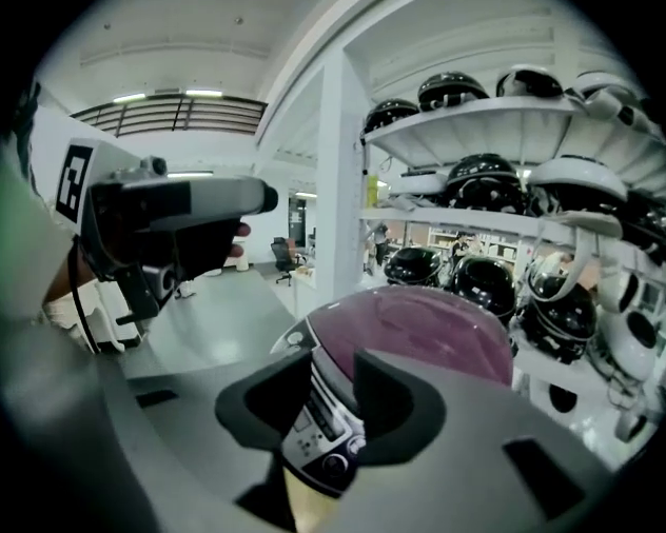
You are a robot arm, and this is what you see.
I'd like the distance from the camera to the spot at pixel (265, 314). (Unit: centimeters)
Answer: 198.1
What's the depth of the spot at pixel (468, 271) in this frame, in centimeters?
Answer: 55.5
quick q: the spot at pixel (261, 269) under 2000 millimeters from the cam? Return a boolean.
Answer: false
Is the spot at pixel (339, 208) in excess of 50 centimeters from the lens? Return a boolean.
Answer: true
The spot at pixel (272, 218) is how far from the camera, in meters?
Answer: 4.043
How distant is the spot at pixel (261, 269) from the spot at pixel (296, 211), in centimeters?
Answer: 220.7
